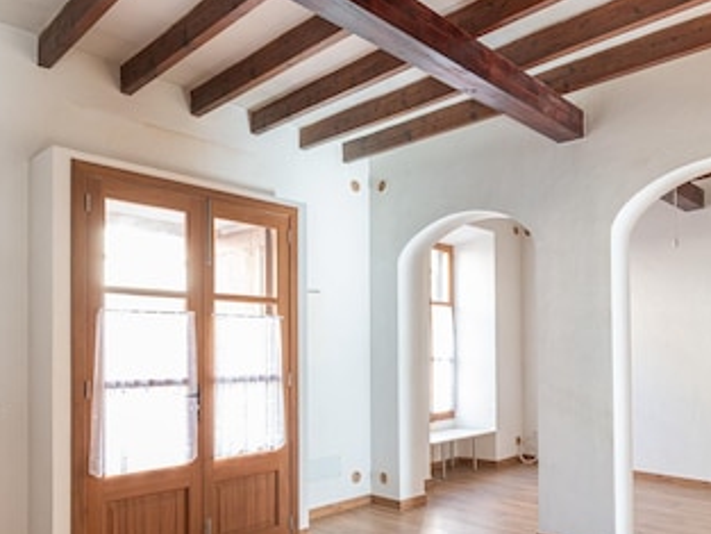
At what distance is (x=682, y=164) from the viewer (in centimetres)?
360

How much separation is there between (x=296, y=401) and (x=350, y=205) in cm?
199

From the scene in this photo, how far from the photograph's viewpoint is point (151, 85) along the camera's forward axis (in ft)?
15.4

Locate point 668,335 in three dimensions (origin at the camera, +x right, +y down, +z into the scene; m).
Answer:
(3.46, 0.75, 6.02)

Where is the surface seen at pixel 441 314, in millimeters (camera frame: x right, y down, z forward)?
(1192, 657, 7785)

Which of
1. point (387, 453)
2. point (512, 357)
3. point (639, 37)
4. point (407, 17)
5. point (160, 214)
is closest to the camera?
point (407, 17)

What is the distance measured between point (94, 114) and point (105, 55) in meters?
0.40

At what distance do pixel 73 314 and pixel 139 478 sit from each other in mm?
1090

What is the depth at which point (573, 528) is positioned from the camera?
3.89 m

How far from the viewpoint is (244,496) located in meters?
4.34

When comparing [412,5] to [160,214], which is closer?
[412,5]

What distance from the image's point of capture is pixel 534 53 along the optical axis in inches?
141

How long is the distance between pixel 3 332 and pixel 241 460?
5.45 ft

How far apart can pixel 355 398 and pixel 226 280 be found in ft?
5.89

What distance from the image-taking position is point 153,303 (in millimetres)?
4153

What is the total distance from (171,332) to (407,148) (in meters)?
2.69

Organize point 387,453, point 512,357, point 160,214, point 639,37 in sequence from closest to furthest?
1. point 639,37
2. point 160,214
3. point 387,453
4. point 512,357

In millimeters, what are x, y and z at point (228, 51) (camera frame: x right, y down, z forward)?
(-773, -1371, 4234)

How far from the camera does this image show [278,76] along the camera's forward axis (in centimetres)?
444

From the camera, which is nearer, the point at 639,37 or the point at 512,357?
the point at 639,37

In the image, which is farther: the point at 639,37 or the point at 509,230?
the point at 509,230

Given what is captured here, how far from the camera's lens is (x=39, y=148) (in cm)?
419

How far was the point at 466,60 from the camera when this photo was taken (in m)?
3.20
